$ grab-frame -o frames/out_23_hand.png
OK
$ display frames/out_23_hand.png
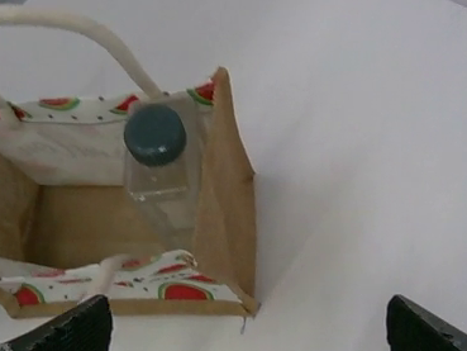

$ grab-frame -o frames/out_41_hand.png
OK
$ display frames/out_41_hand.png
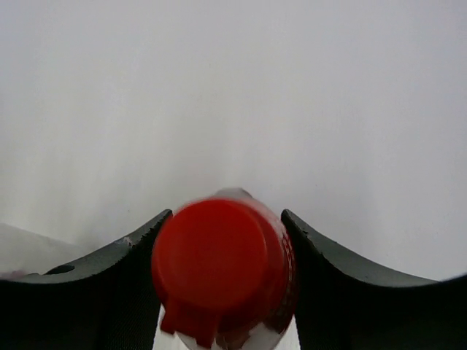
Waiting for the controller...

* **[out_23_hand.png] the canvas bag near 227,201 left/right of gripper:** left
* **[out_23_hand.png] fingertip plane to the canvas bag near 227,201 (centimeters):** 17
